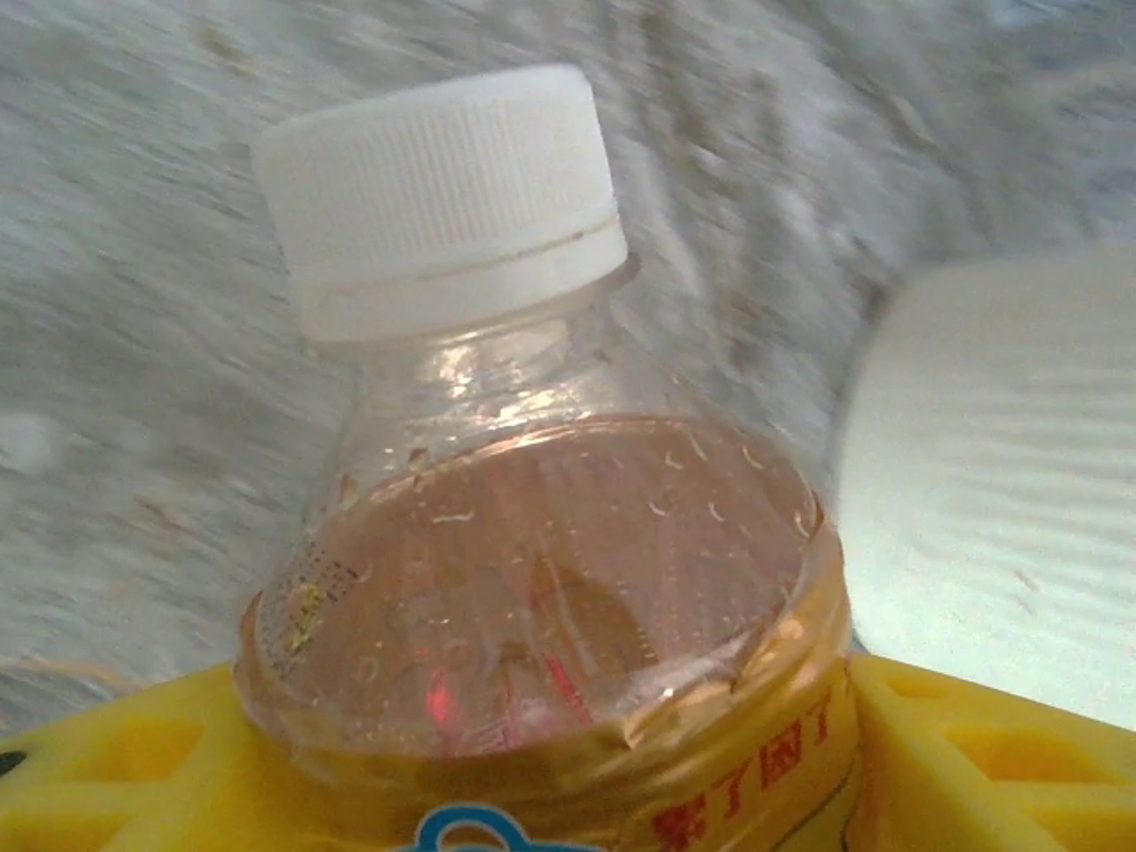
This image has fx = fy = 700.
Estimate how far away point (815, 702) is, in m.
0.065
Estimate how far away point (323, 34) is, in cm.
14.7
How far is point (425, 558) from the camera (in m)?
0.072
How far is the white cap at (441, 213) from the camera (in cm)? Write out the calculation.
Actual size ~ 2.4 cm
Edge pixels: (414, 90), (467, 325)
Size in pixels = sqrt((467 - 414)**2 + (325 - 90)**2) = 241 px
Depth = focal length * actual size / size in pixels = 700 * 2.4 / 241 = 7.0 cm
